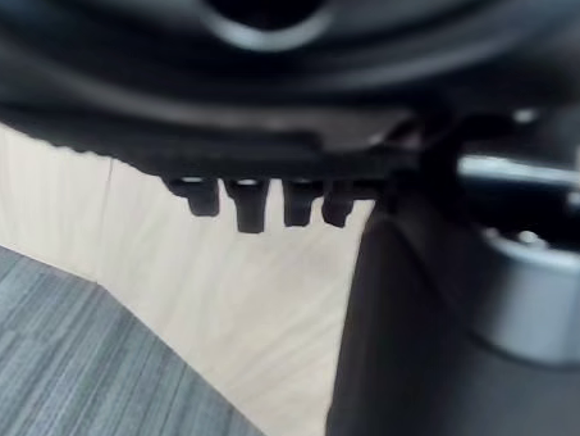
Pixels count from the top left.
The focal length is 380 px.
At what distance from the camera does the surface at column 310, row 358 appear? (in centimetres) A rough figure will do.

58 centimetres

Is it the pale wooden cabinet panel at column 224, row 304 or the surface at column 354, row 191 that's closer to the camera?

The surface at column 354, row 191

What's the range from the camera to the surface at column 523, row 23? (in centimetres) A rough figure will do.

4 centimetres

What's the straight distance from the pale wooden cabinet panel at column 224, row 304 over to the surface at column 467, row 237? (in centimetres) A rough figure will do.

55 centimetres

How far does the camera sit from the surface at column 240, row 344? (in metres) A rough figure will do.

0.62 metres

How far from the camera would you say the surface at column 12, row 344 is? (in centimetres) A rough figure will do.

55 centimetres

